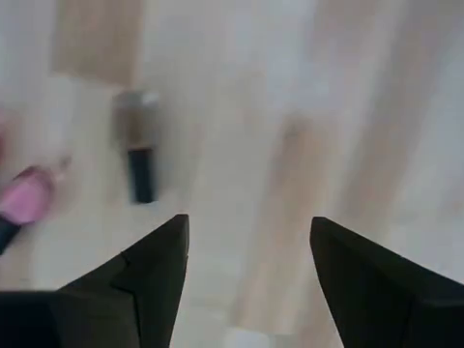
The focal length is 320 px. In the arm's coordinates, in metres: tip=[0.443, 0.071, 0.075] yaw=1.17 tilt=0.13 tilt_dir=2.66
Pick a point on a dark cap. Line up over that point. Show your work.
Dark cap: pixel (141, 176)
Going straight down, the gripper lands at: (235, 173)
Error right in the image ≈ -0.056 m
Error up in the image ≈ 0.000 m
Image right, in the arm's axes = (cos(yaw), sin(yaw)) = (cos(1.17), sin(1.17)) = (0.390, 0.921)
Image up, in the arm's axes = (-sin(yaw), cos(yaw)) = (-0.921, 0.390)
Move = error right * image right + error up * image up = -0.056 * (0.390, 0.921) + 0.000 * (-0.921, 0.390) = (-0.022, -0.052) m
Target = tip + move = (0.443, 0.071) + (-0.022, -0.052) = (0.421, 0.019) m
Length of the move = sqrt((-0.022)^2 + (-0.052)^2) = 0.056 m
Lined up before moving (within 0.02 m)? 0.056 >= 0.02, so no
